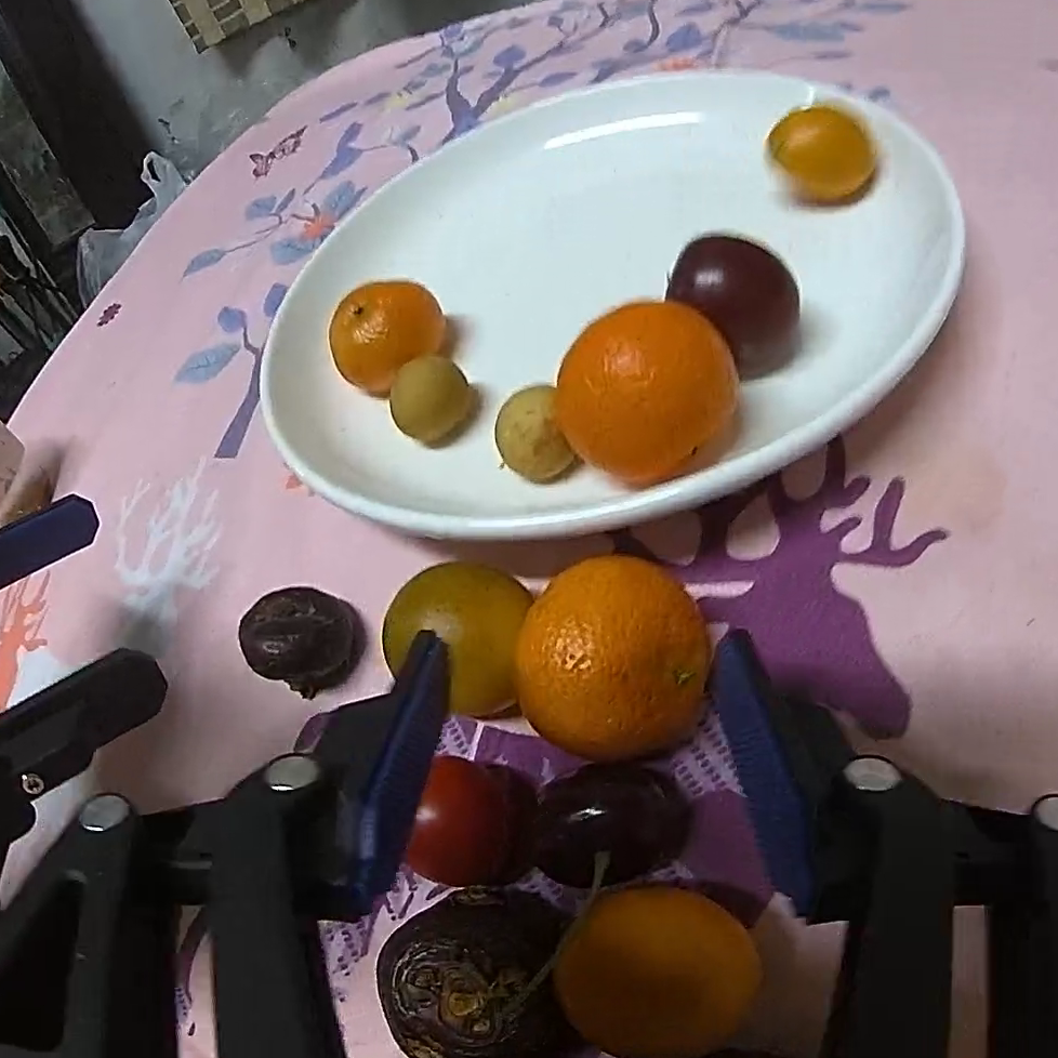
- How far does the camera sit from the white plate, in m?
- 0.279m
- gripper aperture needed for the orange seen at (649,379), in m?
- 0.045m
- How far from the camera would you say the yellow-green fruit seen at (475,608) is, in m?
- 0.145m
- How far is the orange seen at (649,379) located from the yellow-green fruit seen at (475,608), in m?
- 0.065m
